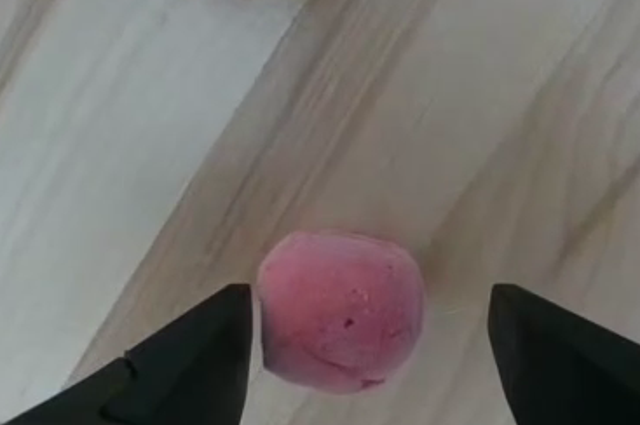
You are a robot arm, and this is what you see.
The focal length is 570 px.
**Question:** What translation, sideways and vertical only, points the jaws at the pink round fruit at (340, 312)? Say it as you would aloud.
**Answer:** left seven millimetres and up six millimetres

